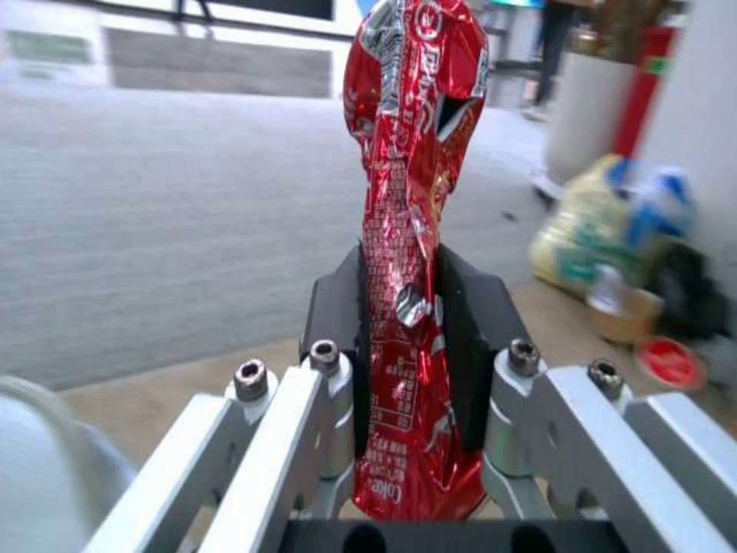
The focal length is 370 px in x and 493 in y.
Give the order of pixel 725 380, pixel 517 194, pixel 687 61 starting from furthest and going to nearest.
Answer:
pixel 517 194, pixel 687 61, pixel 725 380

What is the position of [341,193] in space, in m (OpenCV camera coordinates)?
(-0.106, -0.242, 1.425)

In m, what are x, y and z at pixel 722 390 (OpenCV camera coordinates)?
(0.803, 0.193, 0.832)

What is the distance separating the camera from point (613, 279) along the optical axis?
966 mm

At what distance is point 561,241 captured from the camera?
43.21 inches

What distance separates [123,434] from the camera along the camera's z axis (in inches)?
23.15

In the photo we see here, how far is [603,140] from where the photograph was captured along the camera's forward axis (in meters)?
1.405

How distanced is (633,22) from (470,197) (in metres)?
0.750

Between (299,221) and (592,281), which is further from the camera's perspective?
(299,221)

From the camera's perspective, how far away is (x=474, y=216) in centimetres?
144.9

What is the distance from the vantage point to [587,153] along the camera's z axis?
1.457 m

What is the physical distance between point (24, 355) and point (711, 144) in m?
1.581

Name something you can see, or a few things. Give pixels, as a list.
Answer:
- can [411, 115]

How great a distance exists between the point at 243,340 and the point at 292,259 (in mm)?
298

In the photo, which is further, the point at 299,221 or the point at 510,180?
the point at 510,180

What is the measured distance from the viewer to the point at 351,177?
156.2cm

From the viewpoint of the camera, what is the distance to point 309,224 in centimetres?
121.2

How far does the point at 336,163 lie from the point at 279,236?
0.613 m
